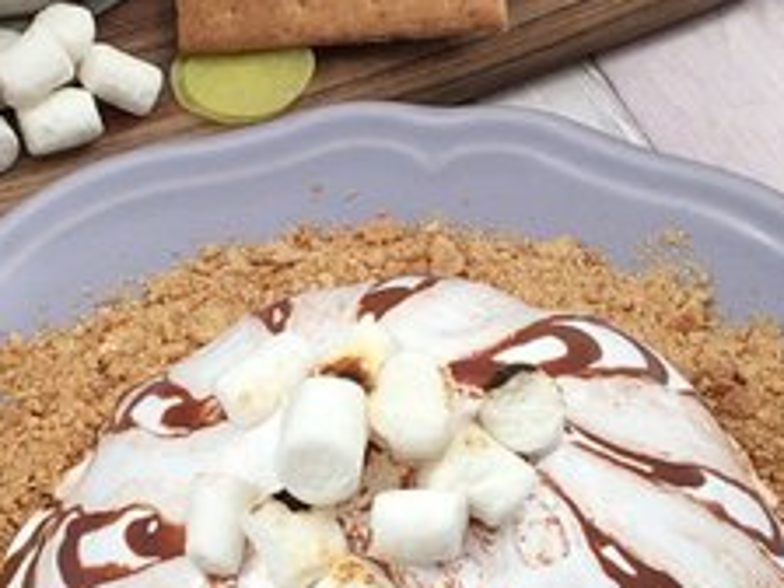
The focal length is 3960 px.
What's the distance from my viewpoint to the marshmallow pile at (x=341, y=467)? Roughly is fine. In this image, the depth of the marshmallow pile at (x=341, y=467) is roughly 26 inches.
